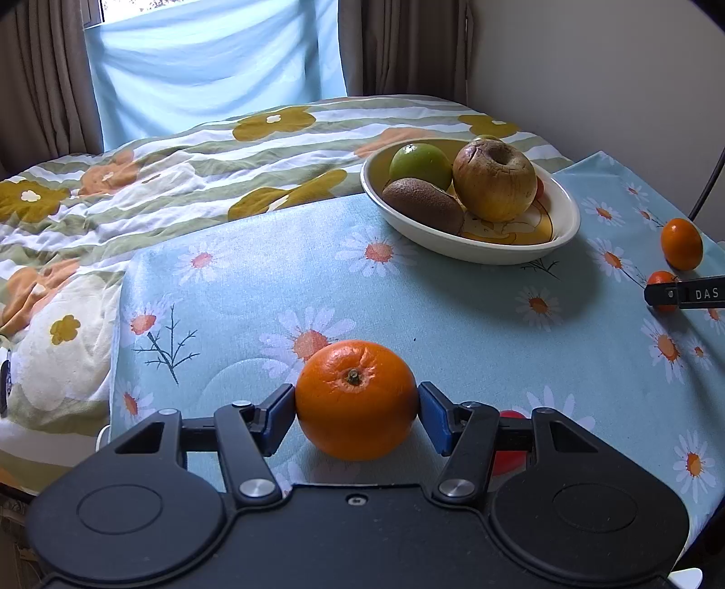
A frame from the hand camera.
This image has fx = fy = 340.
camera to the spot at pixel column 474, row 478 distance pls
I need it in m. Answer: Somewhere near 0.065 m.
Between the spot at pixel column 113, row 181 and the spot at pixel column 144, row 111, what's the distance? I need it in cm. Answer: Estimated: 55.2 cm.
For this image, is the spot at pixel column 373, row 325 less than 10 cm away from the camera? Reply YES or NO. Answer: NO
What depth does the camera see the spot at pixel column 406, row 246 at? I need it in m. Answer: Looks like 0.256 m.
